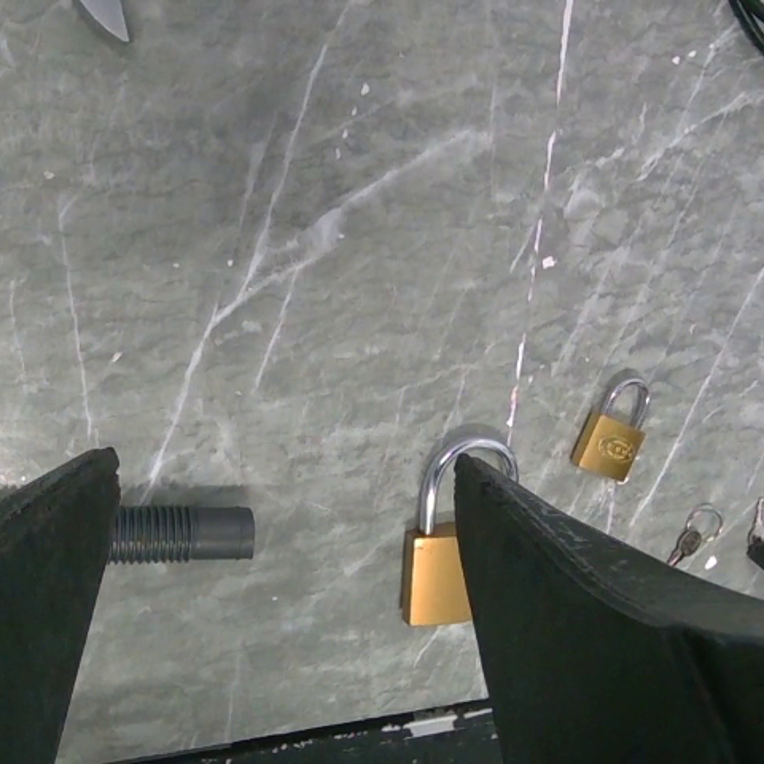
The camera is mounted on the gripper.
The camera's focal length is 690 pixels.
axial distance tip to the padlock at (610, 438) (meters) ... 0.137
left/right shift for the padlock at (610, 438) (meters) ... right 0.169
